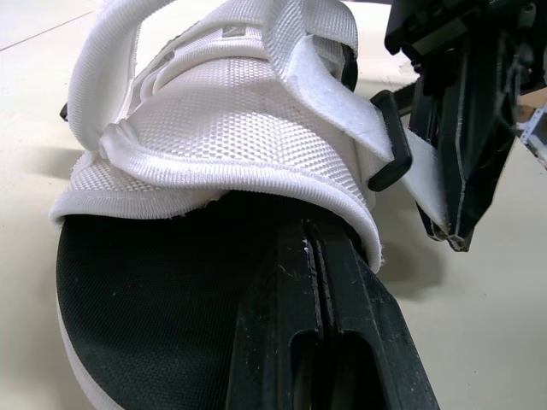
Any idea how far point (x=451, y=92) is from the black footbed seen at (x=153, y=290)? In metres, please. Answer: 0.110
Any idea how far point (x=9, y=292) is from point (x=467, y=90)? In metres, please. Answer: 0.148
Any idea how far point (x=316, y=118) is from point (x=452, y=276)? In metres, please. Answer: 0.077
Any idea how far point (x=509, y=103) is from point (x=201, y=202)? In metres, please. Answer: 0.096
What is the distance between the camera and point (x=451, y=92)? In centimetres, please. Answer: 10.8
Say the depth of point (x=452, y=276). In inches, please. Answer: 4.5
